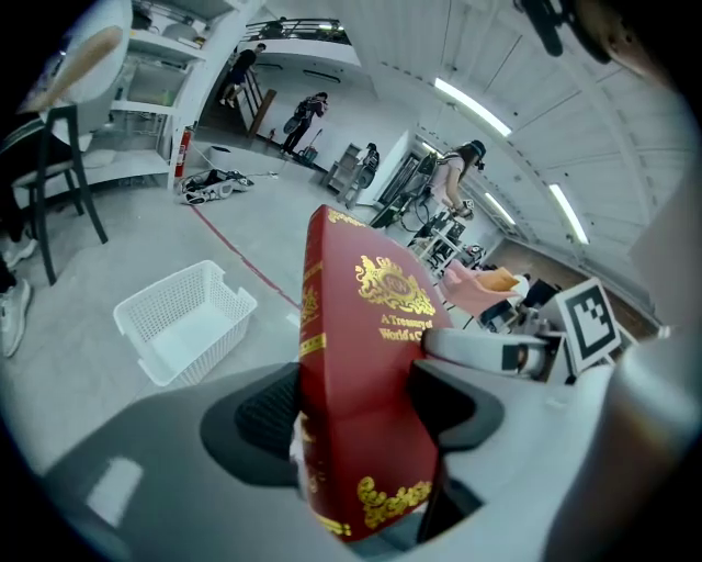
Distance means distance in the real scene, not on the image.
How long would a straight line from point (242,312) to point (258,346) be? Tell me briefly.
Best guess: 16.2 cm.
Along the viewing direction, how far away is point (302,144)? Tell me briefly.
That's 356.2 cm.
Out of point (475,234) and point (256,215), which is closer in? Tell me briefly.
Point (256,215) is in front.
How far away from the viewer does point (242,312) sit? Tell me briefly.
It's roughly 48.8 cm from the lens.
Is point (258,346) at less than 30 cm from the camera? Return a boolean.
false
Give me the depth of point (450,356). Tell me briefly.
It's about 11.6 cm away.
